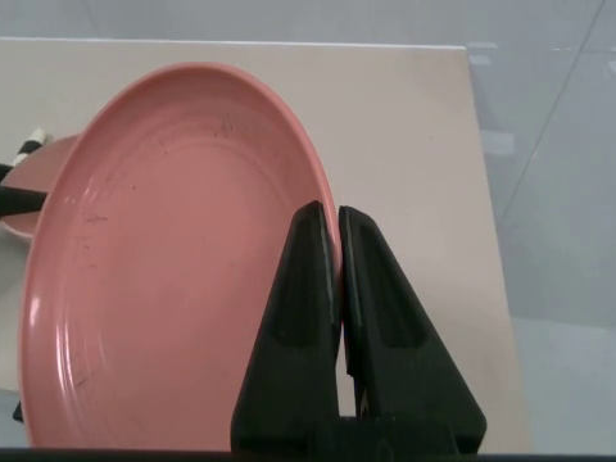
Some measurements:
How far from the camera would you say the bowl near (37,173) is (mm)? Its depth is about 417 mm.
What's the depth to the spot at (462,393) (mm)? Maybe 74 mm.
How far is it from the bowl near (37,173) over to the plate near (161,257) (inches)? Close to 12.7 in.
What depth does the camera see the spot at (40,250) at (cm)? That's 19.5 cm.
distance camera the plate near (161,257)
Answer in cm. Its depth is about 18.1 cm.
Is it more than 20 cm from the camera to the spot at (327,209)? No
